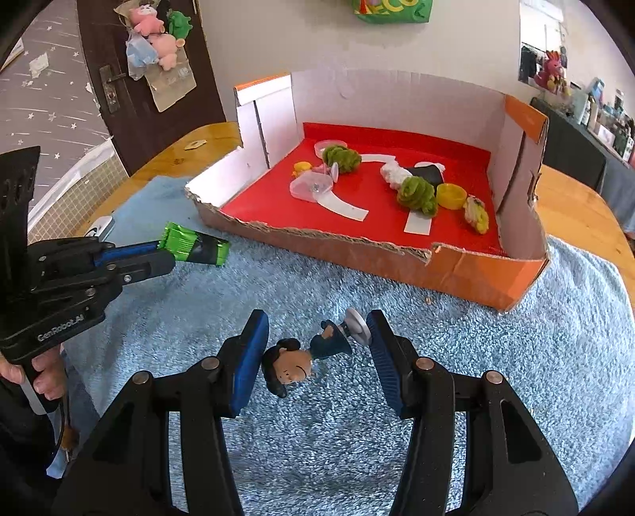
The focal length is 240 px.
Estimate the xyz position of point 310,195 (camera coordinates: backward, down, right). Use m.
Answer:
(-0.223, -0.054, -0.005)

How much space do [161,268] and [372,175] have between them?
0.720 feet

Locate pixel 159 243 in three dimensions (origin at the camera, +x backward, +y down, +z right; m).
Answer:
(-0.153, -0.008, -0.114)

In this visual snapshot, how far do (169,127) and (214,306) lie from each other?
1.395 meters

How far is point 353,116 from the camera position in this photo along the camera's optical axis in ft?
0.919

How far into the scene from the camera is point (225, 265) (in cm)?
19.3

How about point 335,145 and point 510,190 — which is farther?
point 335,145

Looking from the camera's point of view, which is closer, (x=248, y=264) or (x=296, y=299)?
(x=296, y=299)

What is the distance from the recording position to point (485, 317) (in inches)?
5.10

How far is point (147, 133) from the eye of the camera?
94.8cm

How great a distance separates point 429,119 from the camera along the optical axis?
0.777ft

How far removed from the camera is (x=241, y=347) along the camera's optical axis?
8.4cm

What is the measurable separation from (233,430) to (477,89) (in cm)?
36.7

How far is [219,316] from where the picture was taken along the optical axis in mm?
162

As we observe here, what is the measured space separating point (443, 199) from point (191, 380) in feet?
0.735

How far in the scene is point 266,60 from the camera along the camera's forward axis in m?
1.056

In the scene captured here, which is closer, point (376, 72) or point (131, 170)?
point (376, 72)
